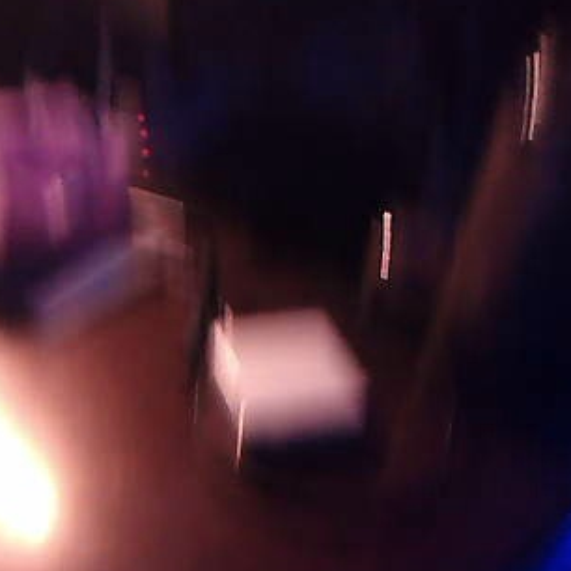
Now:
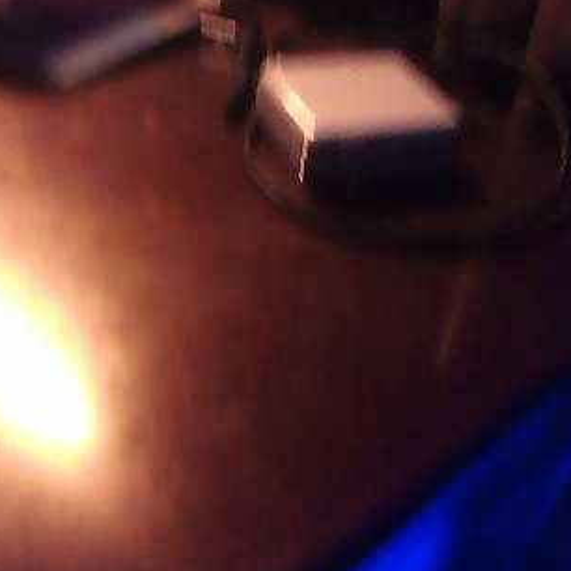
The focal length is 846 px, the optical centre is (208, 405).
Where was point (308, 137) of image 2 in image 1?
[244, 415]
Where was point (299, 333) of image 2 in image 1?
out of view
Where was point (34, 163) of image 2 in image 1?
[20, 419]
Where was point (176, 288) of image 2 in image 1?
[133, 562]
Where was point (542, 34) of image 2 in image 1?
[440, 307]
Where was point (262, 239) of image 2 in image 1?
[204, 507]
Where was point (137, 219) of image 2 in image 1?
[104, 484]
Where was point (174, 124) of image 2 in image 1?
[138, 371]
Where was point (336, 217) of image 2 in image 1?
[266, 481]
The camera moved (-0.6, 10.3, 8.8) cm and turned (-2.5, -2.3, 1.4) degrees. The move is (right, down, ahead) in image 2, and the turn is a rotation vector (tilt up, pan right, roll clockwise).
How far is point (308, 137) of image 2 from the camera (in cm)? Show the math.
Match in image 1: (244, 415)
Lens distortion: small
Corrected for the turn = (244, 415) rotated by (2.5, 2.3, -1.4) degrees = (278, 377)
Shift in y = 377 − 137 = 240 px
Pixels from centre = 377 − 405 = -28 px
Depth = (focal length × move down − pixels from centre × move ahead) ÷ shift = (846 × 10.3 − (-28) × 8.8) ÷ 240 = (8713.8 − (-246.4)) ÷ 240 = 8960.2 ÷ 240 = 37.3 cm
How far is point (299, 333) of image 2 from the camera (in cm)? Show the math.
Match in image 1: out of view, so can't triangulate
Estimated depth ≈ 30.8 cm
